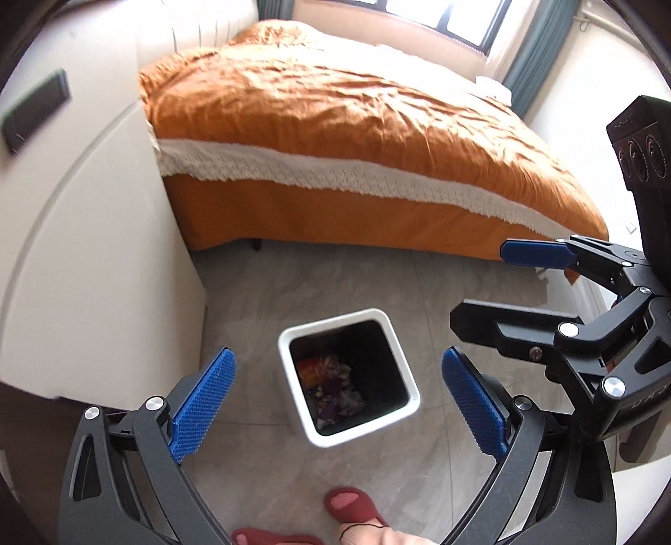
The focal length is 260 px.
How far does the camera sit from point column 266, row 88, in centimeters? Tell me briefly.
41.9 centimeters, roughly.

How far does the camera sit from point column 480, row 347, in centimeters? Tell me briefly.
82.8 centimeters, roughly.

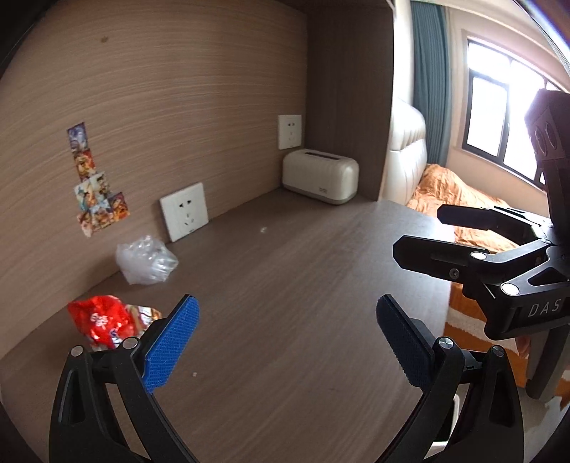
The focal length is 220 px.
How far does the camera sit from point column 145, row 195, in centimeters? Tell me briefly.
28.9 centimeters, roughly.

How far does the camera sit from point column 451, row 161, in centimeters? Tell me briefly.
175.7 centimeters, roughly.

